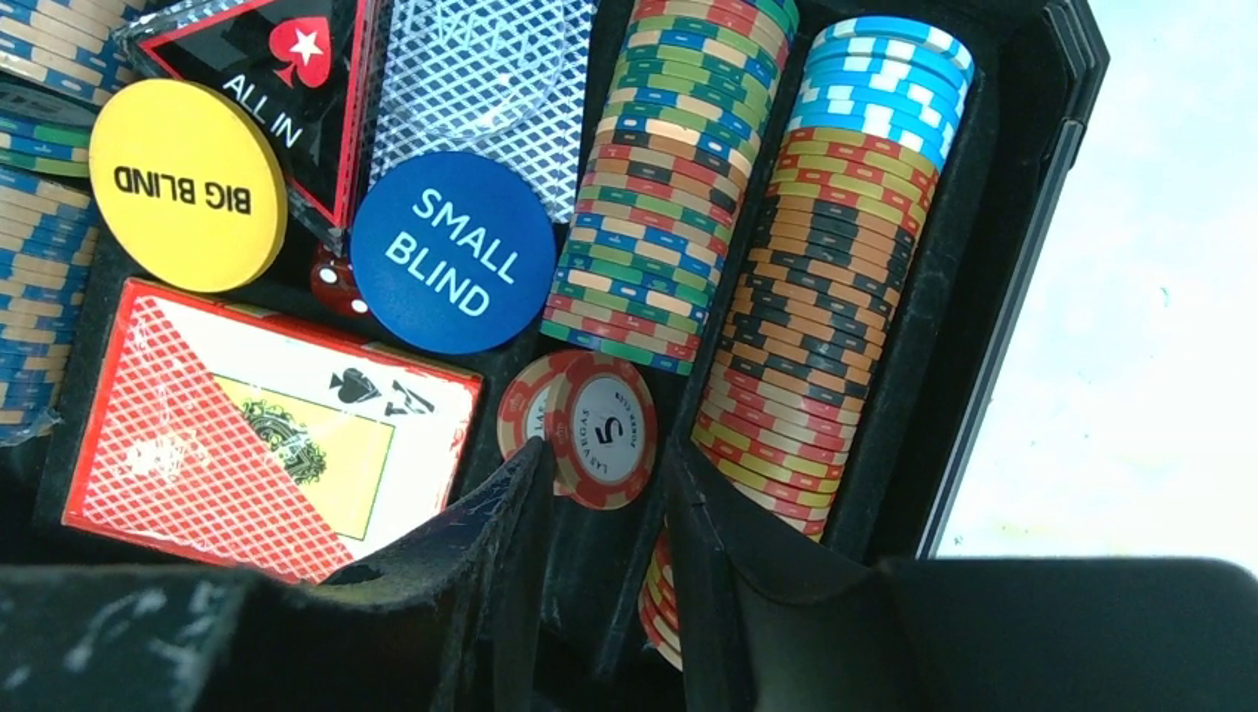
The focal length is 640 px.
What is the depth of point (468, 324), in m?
0.158
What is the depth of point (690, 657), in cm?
10.4
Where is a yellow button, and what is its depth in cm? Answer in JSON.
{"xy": [181, 156], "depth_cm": 14.4}
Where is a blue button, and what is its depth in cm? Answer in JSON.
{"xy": [451, 238], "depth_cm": 15.4}
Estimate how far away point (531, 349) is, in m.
0.165
